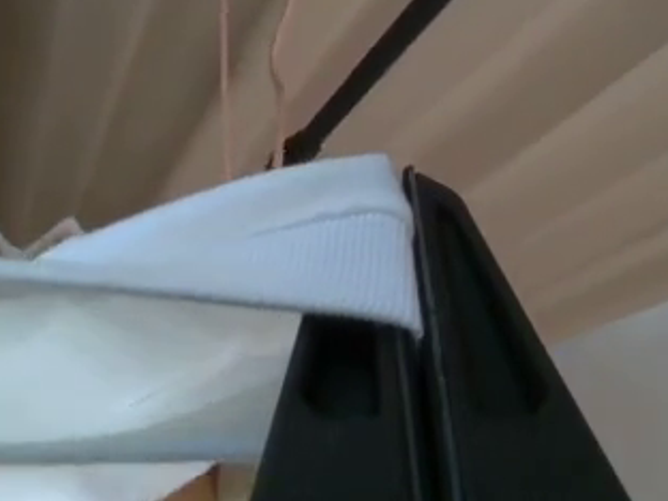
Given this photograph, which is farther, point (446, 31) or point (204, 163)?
point (204, 163)

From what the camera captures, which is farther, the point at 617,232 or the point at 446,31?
the point at 617,232

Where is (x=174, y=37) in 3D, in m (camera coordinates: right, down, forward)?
(-0.182, -0.245, 0.783)

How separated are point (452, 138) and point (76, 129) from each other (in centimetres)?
51.4

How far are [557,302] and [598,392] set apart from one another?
0.772 ft

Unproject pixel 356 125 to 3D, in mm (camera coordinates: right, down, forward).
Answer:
(31, -168, 915)

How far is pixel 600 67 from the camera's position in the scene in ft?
2.56

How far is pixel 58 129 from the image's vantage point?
940 millimetres

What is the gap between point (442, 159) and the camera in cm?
97.2

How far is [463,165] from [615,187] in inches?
9.50

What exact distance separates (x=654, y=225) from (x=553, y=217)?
17.2 cm

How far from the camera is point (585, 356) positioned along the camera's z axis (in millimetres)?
1551

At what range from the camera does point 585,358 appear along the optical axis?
1.55 m

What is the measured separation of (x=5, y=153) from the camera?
102.3 cm

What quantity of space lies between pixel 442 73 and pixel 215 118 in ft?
0.97

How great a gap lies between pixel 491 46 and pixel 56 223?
84.6 cm

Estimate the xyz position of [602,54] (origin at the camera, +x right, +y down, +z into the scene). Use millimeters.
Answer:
(303, -221, 759)

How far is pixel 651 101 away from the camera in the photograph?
32.12 inches

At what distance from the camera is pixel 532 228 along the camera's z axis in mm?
1143

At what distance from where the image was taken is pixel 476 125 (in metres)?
0.90

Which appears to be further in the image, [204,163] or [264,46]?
[204,163]
